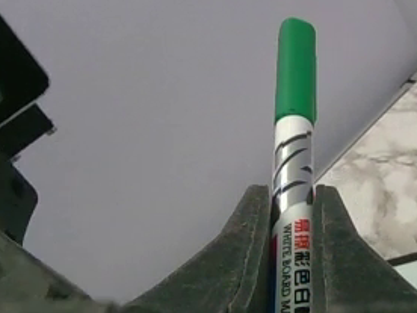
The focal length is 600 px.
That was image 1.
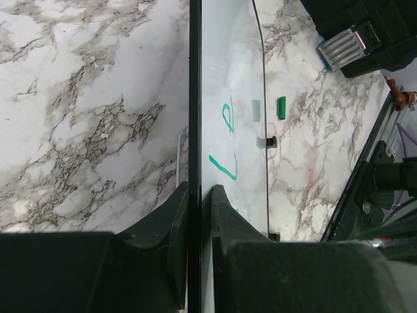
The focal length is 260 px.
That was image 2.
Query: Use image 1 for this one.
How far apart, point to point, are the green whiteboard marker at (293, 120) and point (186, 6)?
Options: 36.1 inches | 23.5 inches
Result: 23.5 inches
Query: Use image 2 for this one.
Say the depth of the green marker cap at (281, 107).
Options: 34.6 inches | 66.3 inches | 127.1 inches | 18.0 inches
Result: 18.0 inches
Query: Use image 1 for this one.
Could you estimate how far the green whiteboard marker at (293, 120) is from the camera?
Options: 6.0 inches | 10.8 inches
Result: 6.0 inches
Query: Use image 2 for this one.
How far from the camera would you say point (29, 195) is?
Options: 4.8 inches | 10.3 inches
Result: 10.3 inches
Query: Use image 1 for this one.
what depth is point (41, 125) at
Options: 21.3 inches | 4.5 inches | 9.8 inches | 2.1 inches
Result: 9.8 inches
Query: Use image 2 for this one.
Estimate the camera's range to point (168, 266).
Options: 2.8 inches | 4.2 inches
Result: 2.8 inches
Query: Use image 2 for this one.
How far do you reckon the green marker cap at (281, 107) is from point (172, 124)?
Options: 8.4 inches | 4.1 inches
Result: 8.4 inches
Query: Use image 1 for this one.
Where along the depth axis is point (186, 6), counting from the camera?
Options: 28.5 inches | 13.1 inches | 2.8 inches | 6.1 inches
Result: 28.5 inches
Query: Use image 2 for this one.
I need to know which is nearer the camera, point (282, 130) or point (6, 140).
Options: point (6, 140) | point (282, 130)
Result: point (6, 140)
